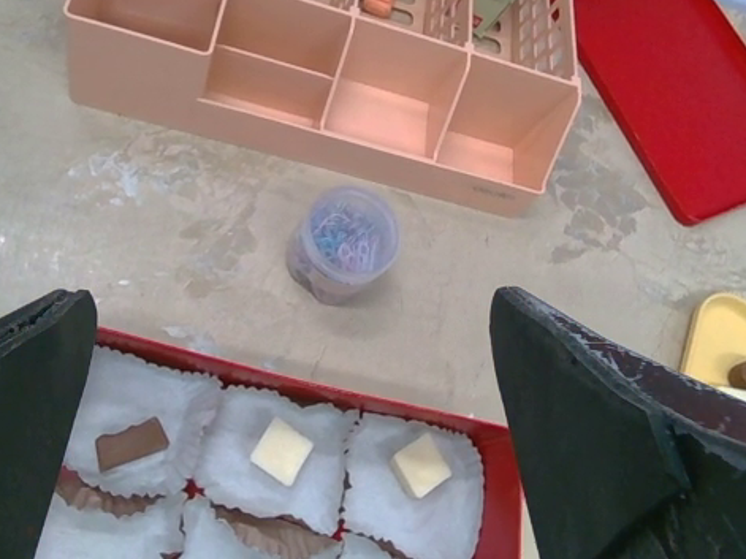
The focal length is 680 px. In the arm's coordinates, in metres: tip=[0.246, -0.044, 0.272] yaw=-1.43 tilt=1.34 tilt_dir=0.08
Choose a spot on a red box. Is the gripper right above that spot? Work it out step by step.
Red box: pixel (233, 372)
Going straight down, the gripper lands at: (182, 453)
Gap right in the picture ≈ 0.021 m
Gap up in the picture ≈ 0.038 m
Picture right, in the arm's axes = (cos(yaw), sin(yaw)) = (cos(-1.43), sin(-1.43)) = (0.140, -0.990)
Picture up, in the arm's axes = (-sin(yaw), cos(yaw)) = (0.990, 0.140)
Move = gap right × picture right + gap up × picture up = 0.021 × (0.140, -0.990) + 0.038 × (0.990, 0.140) = (0.041, -0.015) m
Goal = tip + move = (0.246, -0.044) + (0.041, -0.015) = (0.287, -0.059) m
Distance to move = √(0.041² + (-0.015)²) = 0.044 m
Lined up (within 0.02 m)? 0.044 ≥ 0.02, so no
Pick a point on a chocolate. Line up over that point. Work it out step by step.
Chocolate: pixel (130, 444)
Going straight down, the gripper lands at: (182, 453)
Gap right in the picture ≈ -0.027 m
Gap up in the picture ≈ 0.003 m
Picture right, in the arm's axes = (cos(yaw), sin(yaw)) = (cos(-1.43), sin(-1.43)) = (0.140, -0.990)
Picture up, in the arm's axes = (-sin(yaw), cos(yaw)) = (0.990, 0.140)
Move = gap right × picture right + gap up × picture up = -0.027 × (0.140, -0.990) + 0.003 × (0.990, 0.140) = (-0.001, 0.027) m
Goal = tip + move = (0.246, -0.044) + (-0.001, 0.027) = (0.245, -0.017) m
Distance to move = √((-0.001)² + 0.027²) = 0.027 m
Lined up before the move (within 0.02 m)? 0.027 ≥ 0.02, so no
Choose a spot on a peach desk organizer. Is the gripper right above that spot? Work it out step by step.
Peach desk organizer: pixel (238, 54)
Going straight down, the gripper lands at: (182, 453)
Gap right in the picture ≈ 0.006 m
Gap up in the picture ≈ 0.229 m
Picture right, in the arm's axes = (cos(yaw), sin(yaw)) = (cos(-1.43), sin(-1.43)) = (0.140, -0.990)
Picture up, in the arm's axes = (-sin(yaw), cos(yaw)) = (0.990, 0.140)
Move = gap right × picture right + gap up × picture up = 0.006 × (0.140, -0.990) + 0.229 × (0.990, 0.140) = (0.228, 0.026) m
Goal = tip + move = (0.246, -0.044) + (0.228, 0.026) = (0.474, -0.018) m
Distance to move = √(0.228² + 0.026²) = 0.229 m
Lined up (within 0.02 m)? 0.229 ≥ 0.02, so no
